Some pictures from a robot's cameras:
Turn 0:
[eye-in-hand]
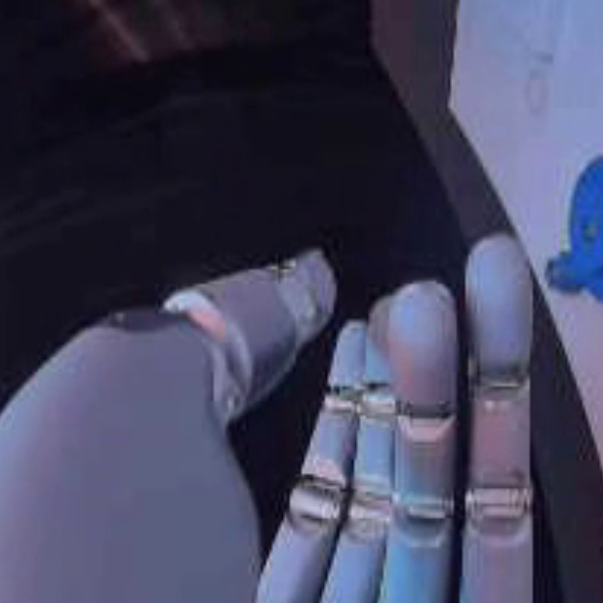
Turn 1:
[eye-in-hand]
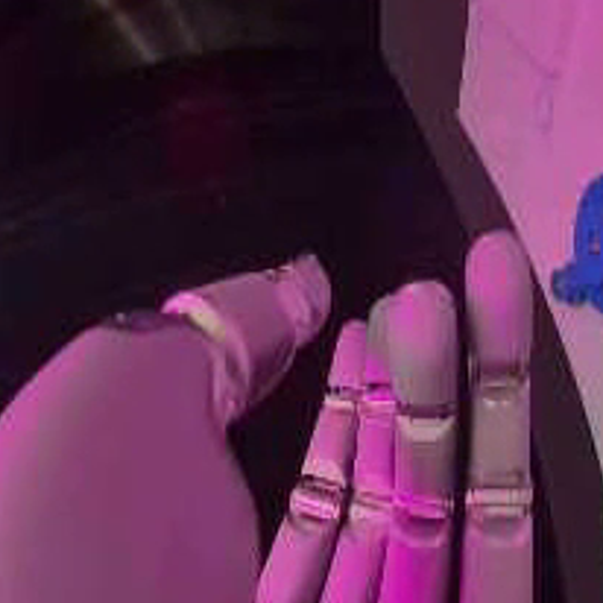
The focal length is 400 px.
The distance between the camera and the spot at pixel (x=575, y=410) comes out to 250 mm.
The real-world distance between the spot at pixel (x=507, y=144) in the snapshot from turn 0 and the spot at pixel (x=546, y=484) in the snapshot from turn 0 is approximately 215 mm.
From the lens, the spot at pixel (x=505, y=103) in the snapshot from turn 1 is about 304 mm away.
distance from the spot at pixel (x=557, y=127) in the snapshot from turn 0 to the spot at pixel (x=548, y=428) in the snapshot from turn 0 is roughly 175 mm
